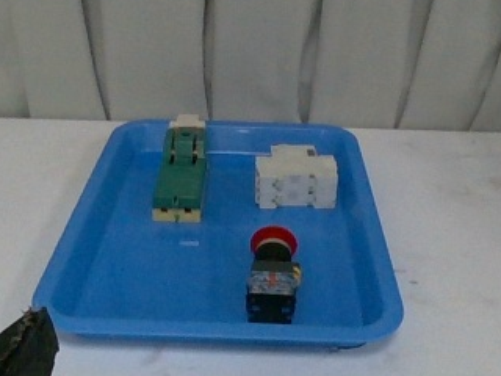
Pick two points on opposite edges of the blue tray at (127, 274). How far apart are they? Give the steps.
True span ≈ 26.1 cm
Edge pixels: (66, 225), (382, 238)
Span in pixels = sqrt((382 - 66)^2 + (238 - 225)^2) = 316 px
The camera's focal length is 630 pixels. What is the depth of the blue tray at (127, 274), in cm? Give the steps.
Distance from the camera = focal length * true span / span in pixels = 630 * 26.1 / 316 = 52.0 cm
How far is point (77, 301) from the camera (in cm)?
48.3
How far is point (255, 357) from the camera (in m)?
0.443
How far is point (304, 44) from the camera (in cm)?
69.5
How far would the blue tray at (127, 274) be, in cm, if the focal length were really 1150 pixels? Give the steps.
Distance from the camera = focal length * true span / span in pixels = 1150 * 26.1 / 316 = 95.0 cm
